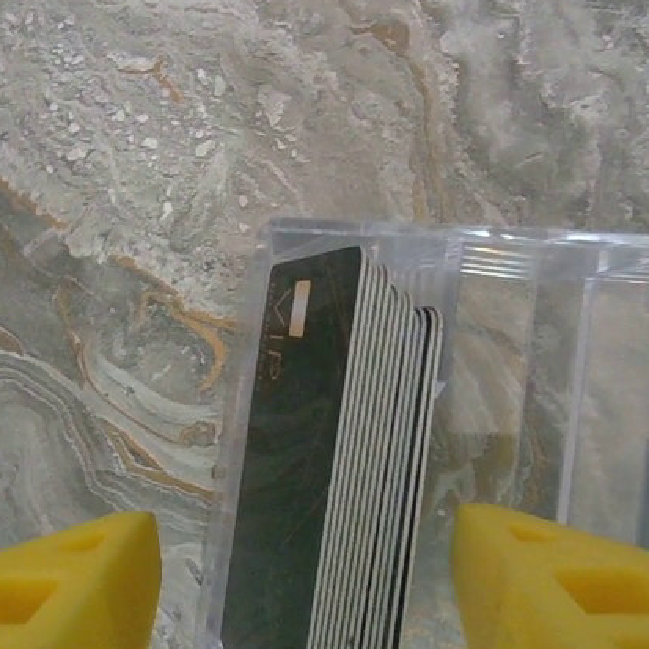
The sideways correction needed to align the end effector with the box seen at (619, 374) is 69mm right.
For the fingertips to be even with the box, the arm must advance 44mm.
